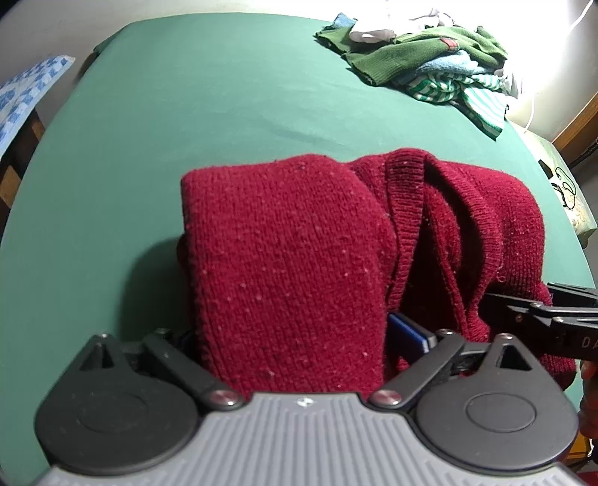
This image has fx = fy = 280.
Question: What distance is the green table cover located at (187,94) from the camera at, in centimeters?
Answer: About 24.2 centimeters.

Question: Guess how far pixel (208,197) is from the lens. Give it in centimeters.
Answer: About 11.4 centimeters.

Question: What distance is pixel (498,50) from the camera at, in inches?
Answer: About 11.6 inches.

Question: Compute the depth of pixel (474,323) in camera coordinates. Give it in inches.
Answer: About 5.4 inches.

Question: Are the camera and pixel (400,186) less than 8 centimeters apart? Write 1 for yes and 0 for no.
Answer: 0

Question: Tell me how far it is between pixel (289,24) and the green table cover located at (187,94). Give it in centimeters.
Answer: About 30.5 centimeters.

